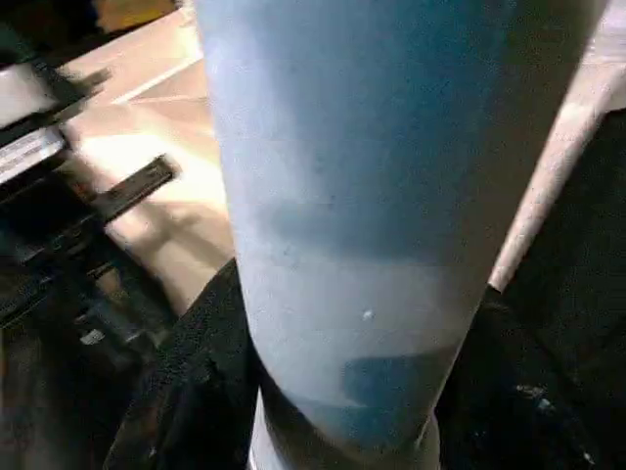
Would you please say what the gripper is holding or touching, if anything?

Possibly a large, smooth bluish-grey object

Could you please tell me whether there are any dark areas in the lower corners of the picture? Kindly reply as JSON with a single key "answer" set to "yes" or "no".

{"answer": "yes"}

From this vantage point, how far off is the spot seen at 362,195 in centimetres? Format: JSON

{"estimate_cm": 4.6}

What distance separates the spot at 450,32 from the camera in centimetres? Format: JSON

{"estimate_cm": 3.6}

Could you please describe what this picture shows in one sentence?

A large, smooth, bluish-grey object that narrows towards the bottom fills the middle of a blurry close-up, with dark shapes on either side and a pale, brightly lit surface behind.

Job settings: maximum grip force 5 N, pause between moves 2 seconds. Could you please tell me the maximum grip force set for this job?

5 N

